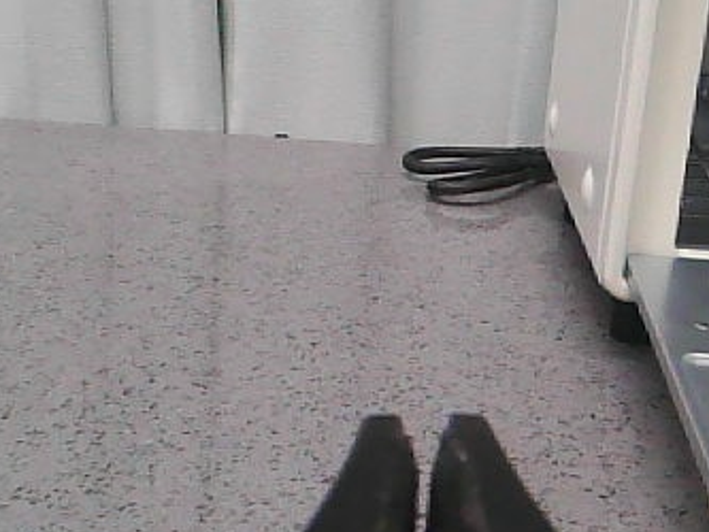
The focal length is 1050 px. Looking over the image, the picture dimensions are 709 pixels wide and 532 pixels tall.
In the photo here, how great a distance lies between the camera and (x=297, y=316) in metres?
0.425

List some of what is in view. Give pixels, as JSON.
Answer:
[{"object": "black cord", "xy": [480, 173]}]

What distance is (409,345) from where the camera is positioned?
1.321 ft

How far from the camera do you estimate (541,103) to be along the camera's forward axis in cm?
65.3

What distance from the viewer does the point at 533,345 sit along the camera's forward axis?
0.406 meters

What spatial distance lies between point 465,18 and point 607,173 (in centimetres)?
31.5

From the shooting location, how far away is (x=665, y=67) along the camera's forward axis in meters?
0.351

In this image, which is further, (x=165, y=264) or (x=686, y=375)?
(x=165, y=264)

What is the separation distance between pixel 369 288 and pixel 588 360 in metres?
0.104

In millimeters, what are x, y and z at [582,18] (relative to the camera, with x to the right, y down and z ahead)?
(101, -110, 456)

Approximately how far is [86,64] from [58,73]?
1.9 cm

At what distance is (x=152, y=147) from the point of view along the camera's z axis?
64.4 centimetres

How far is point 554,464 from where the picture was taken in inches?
12.95

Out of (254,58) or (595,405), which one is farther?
(254,58)

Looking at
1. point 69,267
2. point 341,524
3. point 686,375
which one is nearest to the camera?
point 341,524

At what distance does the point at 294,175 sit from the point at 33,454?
30.0cm

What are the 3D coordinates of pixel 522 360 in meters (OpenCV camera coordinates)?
(0.063, 0.036, 0.394)

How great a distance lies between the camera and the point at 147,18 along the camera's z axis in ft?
2.178
